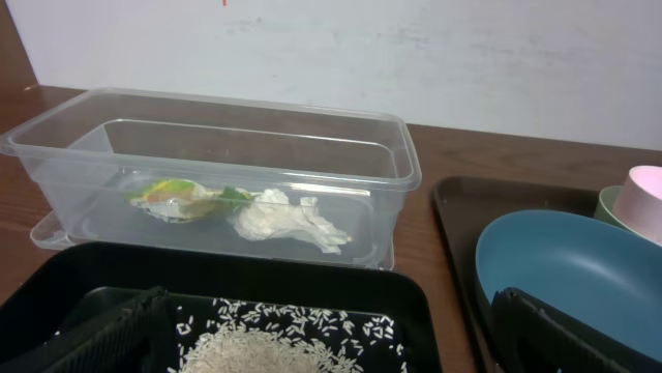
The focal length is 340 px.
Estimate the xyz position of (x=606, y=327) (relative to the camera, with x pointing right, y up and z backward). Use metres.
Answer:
(0.223, -0.115, -0.272)

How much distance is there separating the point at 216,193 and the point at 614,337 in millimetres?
337

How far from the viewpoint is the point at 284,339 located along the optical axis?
0.784 ft

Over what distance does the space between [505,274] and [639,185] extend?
0.552ft

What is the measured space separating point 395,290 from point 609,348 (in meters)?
0.197

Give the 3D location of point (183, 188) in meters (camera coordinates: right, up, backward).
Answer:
(-0.119, -0.001, -0.266)

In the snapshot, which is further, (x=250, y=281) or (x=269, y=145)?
(x=269, y=145)

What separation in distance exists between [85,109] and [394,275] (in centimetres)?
32.1

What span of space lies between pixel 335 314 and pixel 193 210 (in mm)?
143

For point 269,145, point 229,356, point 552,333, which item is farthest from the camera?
point 269,145

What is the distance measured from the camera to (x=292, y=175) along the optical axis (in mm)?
249

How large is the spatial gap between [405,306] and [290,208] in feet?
0.384

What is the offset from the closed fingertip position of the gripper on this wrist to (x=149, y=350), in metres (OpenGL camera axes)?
(-0.047, -0.009, 0.008)

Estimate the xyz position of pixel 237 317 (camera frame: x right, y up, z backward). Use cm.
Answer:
(-7.2, -9.8, -25.1)

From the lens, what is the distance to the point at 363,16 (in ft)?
1.688

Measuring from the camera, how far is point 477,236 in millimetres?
353

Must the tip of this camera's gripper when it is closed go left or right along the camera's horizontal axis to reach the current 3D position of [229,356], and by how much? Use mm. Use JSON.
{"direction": "left", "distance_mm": 69}

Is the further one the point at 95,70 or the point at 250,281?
the point at 95,70

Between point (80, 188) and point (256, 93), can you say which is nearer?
point (80, 188)

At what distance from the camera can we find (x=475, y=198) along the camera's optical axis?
1.337 ft

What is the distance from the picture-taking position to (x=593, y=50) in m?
0.527

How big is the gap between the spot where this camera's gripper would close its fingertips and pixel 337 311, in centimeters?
18.0

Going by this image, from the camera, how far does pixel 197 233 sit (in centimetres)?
29.3

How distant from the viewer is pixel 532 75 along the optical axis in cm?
55.0

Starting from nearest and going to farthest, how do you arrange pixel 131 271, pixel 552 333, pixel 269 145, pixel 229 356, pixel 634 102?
1. pixel 552 333
2. pixel 229 356
3. pixel 131 271
4. pixel 269 145
5. pixel 634 102

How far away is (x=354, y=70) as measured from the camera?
1.829 feet

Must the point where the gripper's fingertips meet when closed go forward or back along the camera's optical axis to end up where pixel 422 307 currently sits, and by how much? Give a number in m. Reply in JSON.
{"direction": "forward", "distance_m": 0.140}
